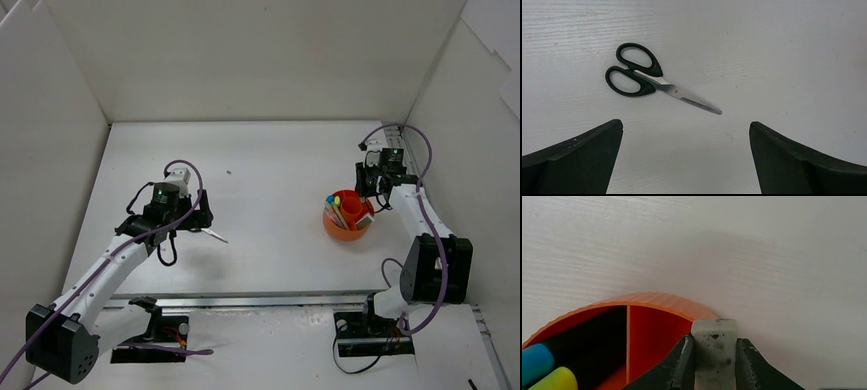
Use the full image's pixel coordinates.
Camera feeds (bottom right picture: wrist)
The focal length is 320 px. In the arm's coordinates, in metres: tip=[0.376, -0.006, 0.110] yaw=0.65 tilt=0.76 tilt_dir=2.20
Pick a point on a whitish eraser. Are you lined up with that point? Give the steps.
Whitish eraser: at (716, 383)
Spot straight below the gripper: (714, 343)
Gap right in the image ≈ 0.001 m
Gap up in the image ≈ -0.016 m
Image right, in the arm's axes = (cos(yaw), sin(yaw)) = (cos(0.65), sin(0.65)) = (0.796, 0.605)
Image up, in the arm's axes = (-sin(yaw), cos(yaw)) = (-0.605, 0.796)
Move = gap right × image right + gap up × image up = 0.001 × (0.796, 0.605) + (-0.016) × (-0.605, 0.796) = (0.010, -0.012) m
Target = tip + move = (0.376, -0.006) + (0.010, -0.012) = (0.386, -0.018) m
Distance to move = √(0.010² + (-0.012)²) = 0.016 m
Lined up (within 0.02 m)? 0.016 < 0.02, so yes
